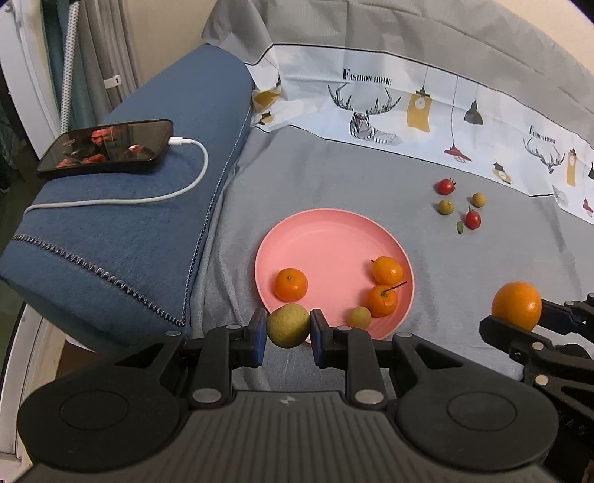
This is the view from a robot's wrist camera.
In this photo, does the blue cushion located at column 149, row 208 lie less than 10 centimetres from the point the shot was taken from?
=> No.
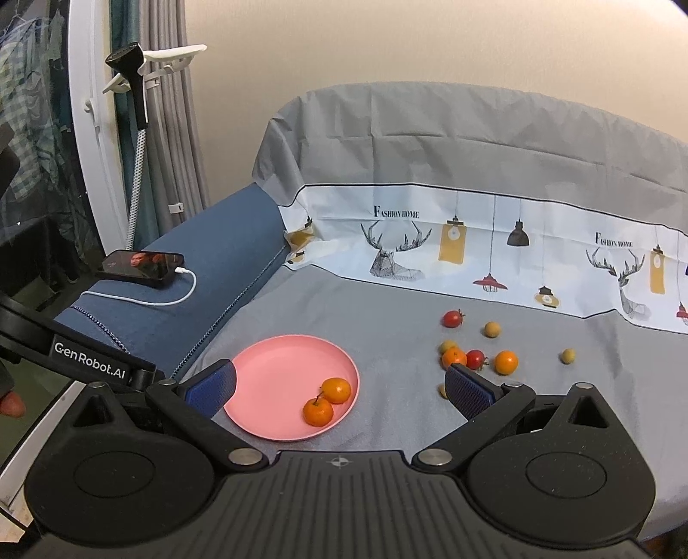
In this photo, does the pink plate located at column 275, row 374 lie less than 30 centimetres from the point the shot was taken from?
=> No.
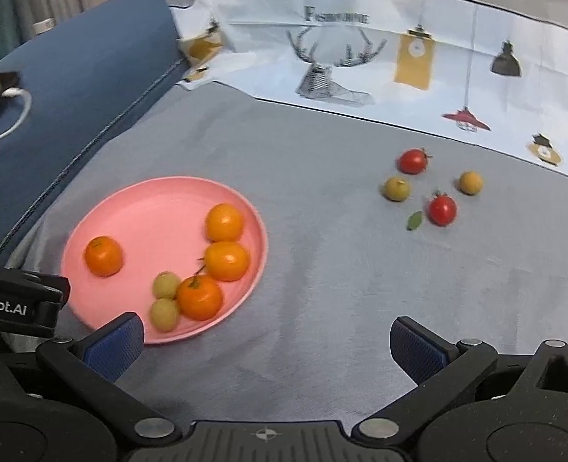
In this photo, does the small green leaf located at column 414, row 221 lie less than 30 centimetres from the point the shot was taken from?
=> No.
